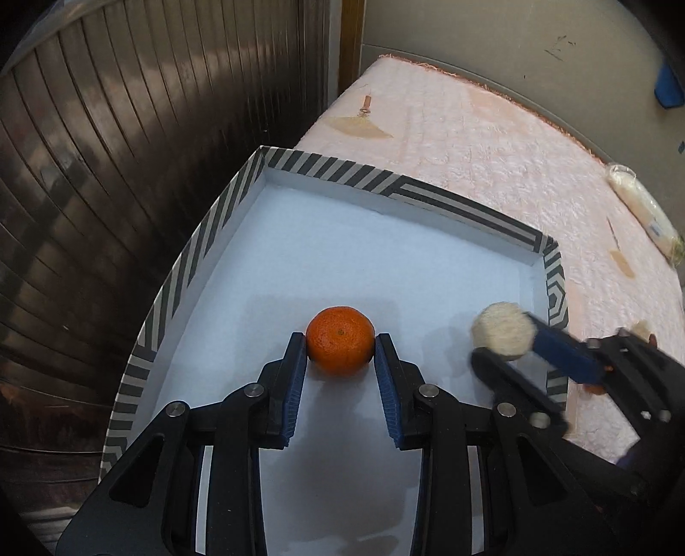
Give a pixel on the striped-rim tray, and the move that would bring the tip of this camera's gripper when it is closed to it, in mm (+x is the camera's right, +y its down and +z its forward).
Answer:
[330,169], offset (-5, -107, 33)

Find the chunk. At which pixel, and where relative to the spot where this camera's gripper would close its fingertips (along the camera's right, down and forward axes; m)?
(503, 329), offset (0.078, -0.011, -0.025)

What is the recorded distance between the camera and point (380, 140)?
0.744 ft

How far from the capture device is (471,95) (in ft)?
1.044

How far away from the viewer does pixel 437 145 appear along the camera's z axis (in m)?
0.231

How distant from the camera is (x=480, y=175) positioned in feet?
0.708

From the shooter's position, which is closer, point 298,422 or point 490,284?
point 298,422

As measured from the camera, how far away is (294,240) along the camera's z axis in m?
0.167

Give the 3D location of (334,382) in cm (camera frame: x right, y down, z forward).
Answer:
(-0.2, 5.4, 13.1)

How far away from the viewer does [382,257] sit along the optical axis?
0.540ft

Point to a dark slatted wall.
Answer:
(107, 141)

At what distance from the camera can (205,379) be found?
4.94 inches

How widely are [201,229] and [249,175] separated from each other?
5.5cm

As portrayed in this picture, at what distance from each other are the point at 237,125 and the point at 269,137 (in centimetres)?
10.2

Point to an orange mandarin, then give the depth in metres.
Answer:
[341, 344], 0.113 metres

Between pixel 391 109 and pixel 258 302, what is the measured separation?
265 mm

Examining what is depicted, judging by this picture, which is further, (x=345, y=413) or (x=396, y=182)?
(x=396, y=182)

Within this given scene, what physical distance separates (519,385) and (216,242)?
174mm

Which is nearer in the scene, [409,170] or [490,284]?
[490,284]

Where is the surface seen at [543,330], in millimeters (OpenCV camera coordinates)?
(102, 25, 100)

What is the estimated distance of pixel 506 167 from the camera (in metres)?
0.229
